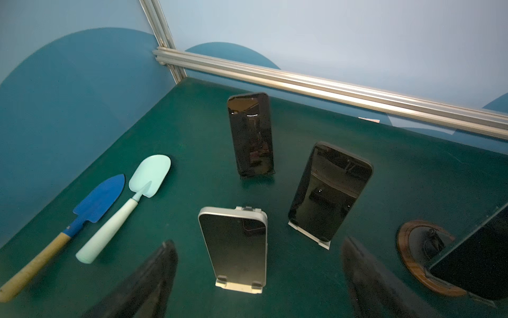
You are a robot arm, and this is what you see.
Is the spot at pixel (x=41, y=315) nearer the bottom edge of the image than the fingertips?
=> yes
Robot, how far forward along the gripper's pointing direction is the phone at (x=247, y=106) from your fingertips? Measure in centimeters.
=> 22.9
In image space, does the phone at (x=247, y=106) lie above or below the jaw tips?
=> above
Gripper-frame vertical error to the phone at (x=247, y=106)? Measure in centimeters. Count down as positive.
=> -1.1
